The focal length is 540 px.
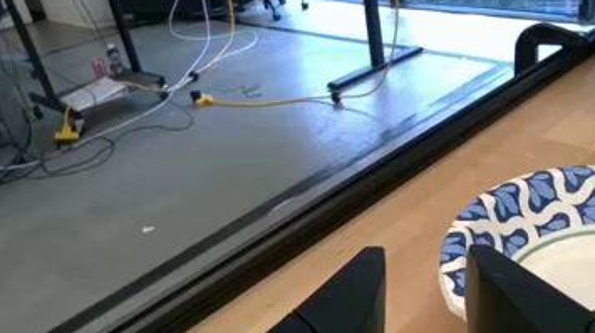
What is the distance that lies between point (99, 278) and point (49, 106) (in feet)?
4.908

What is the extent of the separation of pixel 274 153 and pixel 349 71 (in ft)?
3.211

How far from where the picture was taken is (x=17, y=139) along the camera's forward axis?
279.8cm

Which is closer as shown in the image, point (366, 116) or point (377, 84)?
point (366, 116)

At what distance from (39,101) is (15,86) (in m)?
0.168

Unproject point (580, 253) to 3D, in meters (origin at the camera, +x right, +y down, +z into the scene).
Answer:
(0.169, 0.052, 0.302)

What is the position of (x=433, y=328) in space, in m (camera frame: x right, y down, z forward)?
(0.071, 0.085, 0.275)

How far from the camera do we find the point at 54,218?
2.163 metres

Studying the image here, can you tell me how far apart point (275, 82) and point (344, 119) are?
69.3 cm

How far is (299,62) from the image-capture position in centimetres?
332.7

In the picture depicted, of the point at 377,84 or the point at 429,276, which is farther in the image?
the point at 377,84

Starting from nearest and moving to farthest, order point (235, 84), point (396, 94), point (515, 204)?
1. point (515, 204)
2. point (396, 94)
3. point (235, 84)

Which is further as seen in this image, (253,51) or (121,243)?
(253,51)

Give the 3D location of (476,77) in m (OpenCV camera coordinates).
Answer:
(0.934, -0.462, 2.723)

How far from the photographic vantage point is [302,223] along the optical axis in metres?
0.360

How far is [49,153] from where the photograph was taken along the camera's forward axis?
9.008 ft

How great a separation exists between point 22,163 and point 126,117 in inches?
21.26

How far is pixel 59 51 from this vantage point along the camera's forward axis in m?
3.833

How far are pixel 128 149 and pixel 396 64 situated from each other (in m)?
1.505

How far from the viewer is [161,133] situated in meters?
2.731

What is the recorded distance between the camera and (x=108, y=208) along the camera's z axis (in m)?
2.160

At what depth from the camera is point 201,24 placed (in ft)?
14.365

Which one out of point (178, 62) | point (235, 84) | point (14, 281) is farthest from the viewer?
point (178, 62)
